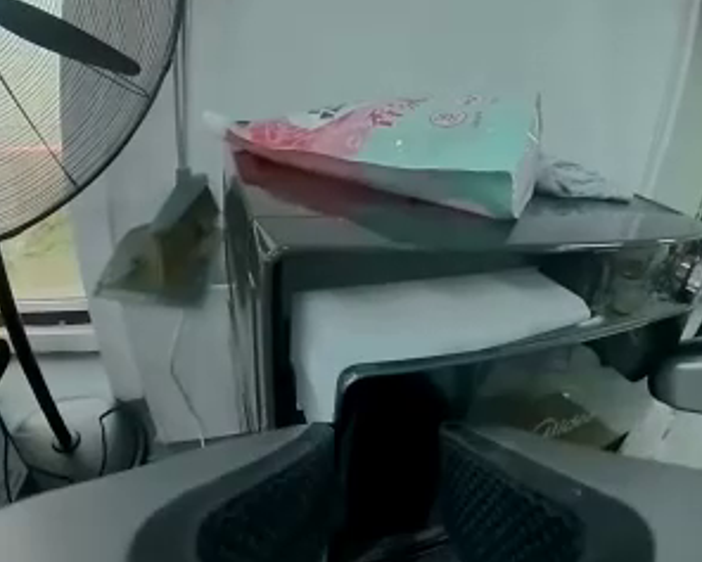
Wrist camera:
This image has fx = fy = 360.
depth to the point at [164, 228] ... 0.621 meters
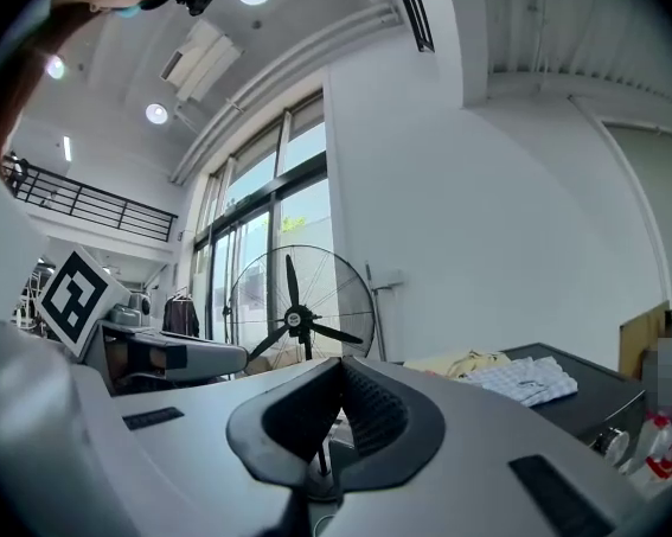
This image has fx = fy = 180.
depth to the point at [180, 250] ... 2.922 meters
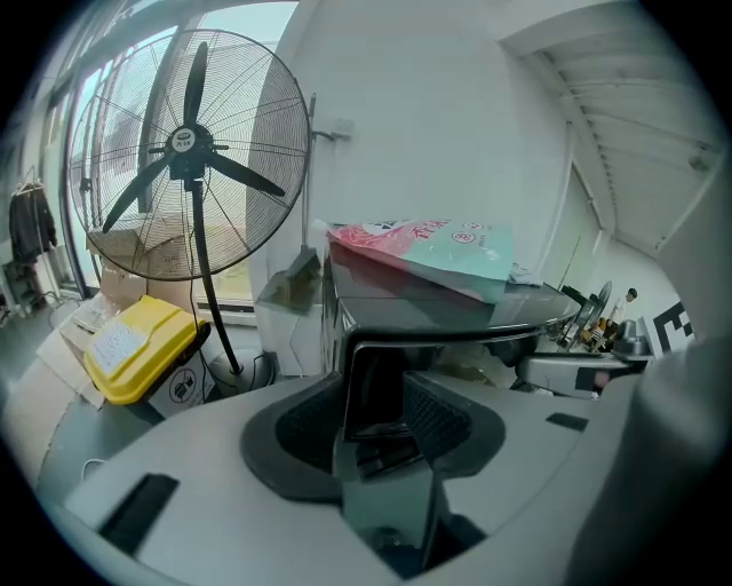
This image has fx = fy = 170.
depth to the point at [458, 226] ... 0.175 meters
